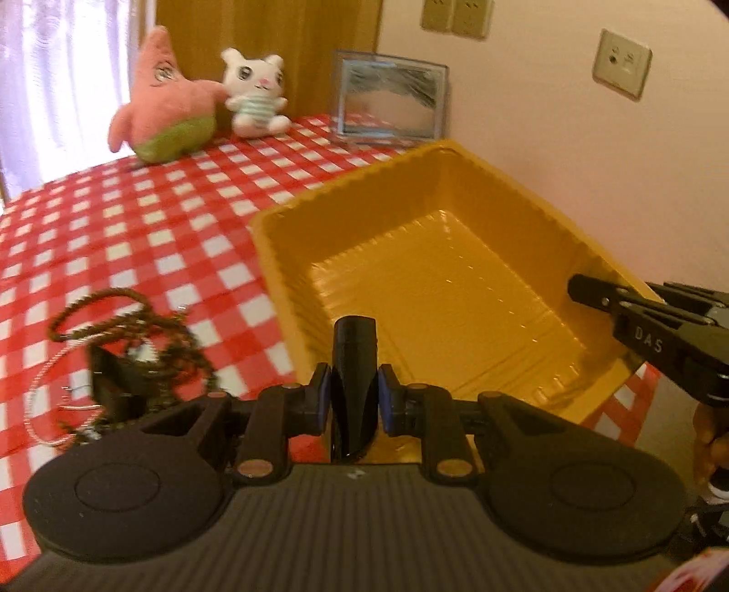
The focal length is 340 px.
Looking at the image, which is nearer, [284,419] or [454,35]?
[284,419]

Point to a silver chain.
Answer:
(29, 398)

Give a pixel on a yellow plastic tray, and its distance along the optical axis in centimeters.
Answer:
[456,191], 31.4 centimeters

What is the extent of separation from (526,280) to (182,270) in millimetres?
320

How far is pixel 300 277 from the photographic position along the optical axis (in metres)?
0.273

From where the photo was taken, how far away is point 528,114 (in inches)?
18.31

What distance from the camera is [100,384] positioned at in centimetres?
17.2

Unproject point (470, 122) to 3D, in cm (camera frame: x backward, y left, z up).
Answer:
(-56.9, -21.9, 31.5)

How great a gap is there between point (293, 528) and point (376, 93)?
619 millimetres

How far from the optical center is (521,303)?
254 mm

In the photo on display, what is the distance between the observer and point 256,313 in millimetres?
280

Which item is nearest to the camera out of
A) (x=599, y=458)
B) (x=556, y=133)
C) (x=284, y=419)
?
(x=599, y=458)

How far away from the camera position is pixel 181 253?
328mm

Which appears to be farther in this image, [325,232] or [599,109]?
[599,109]

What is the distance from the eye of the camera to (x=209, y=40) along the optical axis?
0.467 metres

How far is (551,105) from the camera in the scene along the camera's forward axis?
1.392ft

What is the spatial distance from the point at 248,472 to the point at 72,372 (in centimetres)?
25.7

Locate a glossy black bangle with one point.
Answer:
[354,346]

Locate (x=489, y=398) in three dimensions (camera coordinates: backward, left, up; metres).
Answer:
(-0.088, -0.038, -0.032)

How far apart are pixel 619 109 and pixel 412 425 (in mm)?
529
